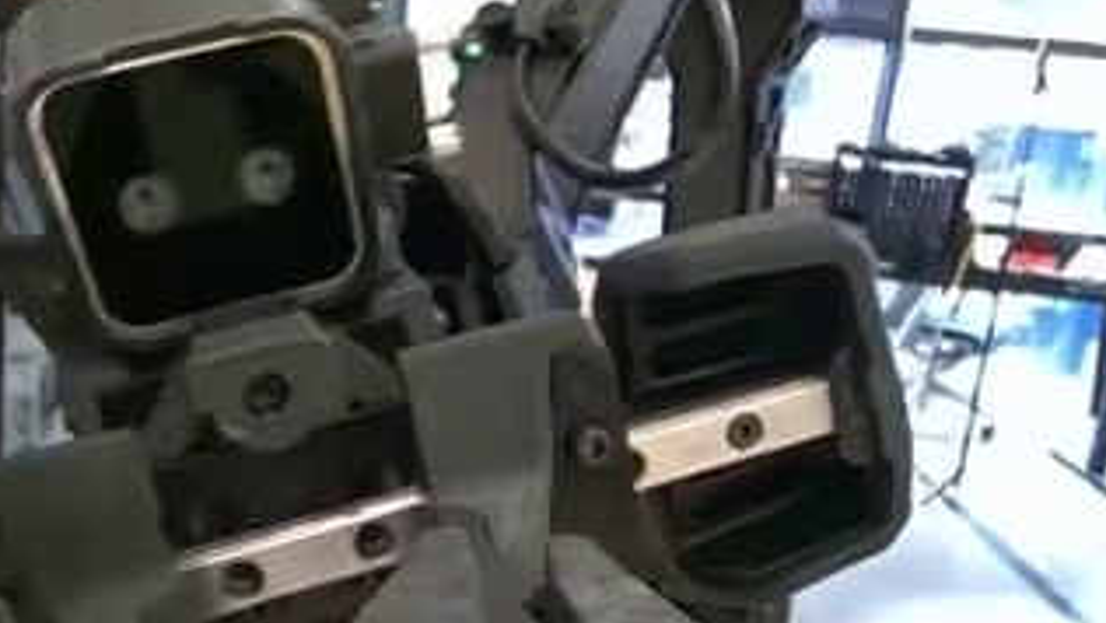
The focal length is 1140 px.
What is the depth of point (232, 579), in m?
0.164
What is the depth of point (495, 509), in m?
0.148
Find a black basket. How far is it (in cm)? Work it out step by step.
Pixel: (901, 187)
Endpoints: (901, 152), (901, 278)
Size in the image = 278 − 152 = 126 px
True size ≈ 41.9 cm
Depth = focal length × true size / size in the image = 1140 × 41.9 / 126 = 379.1 cm
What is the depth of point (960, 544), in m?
3.461
